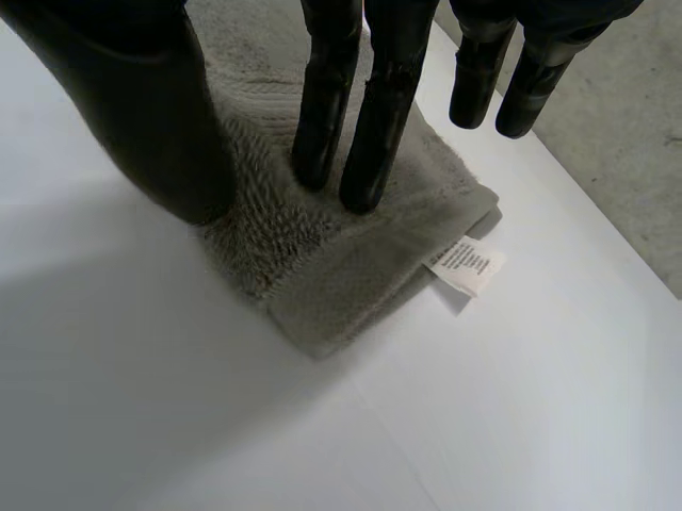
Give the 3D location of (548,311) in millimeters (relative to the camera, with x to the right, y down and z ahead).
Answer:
(134, 38, 266)

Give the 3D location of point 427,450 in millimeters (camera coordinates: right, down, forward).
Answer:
(35, 77, 162)

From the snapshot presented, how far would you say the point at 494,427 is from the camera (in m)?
0.186

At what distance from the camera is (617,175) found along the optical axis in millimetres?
531

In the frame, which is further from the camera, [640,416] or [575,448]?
[640,416]

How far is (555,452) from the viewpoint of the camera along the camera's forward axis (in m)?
0.199

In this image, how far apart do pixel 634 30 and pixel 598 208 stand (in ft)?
0.690

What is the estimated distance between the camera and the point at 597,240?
17.60 inches

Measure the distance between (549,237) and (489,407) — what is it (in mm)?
210

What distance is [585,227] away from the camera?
1.482 feet

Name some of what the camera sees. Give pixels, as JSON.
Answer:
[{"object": "white label", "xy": [466, 267]}]

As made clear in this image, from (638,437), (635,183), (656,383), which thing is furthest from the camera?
(635,183)

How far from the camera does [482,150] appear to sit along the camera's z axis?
0.384 m

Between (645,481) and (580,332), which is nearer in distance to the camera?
(645,481)

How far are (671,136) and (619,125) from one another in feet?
0.182

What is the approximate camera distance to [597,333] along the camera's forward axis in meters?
0.295

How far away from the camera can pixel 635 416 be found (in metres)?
0.260

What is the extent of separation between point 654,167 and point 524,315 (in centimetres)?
40.5
